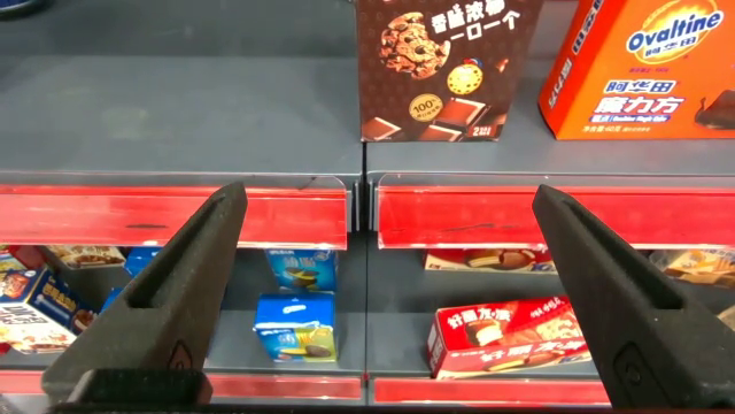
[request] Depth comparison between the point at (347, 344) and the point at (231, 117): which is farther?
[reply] point at (347, 344)
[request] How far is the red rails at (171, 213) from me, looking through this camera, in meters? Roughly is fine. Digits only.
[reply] 0.23
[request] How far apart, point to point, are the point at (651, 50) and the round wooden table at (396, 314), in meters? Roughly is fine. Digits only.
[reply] Not visible
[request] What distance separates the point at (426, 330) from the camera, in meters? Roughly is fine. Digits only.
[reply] 0.55
